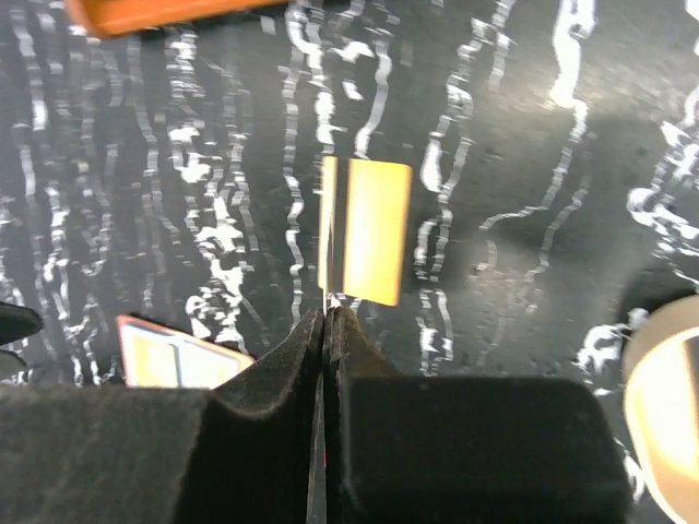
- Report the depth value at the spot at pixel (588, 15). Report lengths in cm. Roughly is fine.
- 18 cm
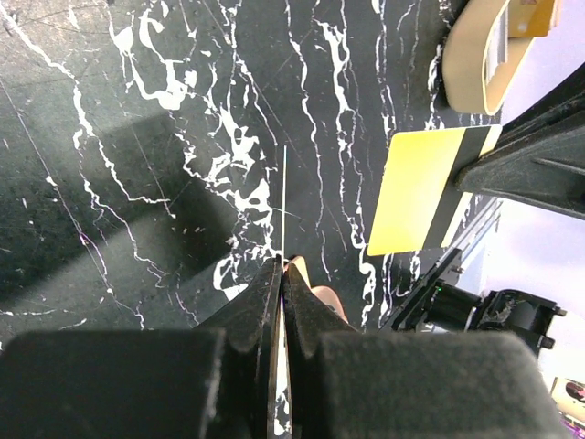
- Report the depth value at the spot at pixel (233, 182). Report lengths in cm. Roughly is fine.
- 21 cm
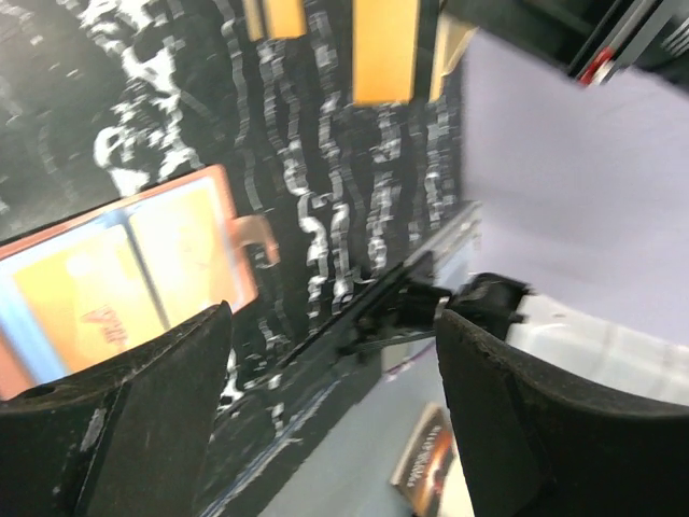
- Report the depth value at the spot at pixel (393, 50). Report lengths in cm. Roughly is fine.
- 24 cm
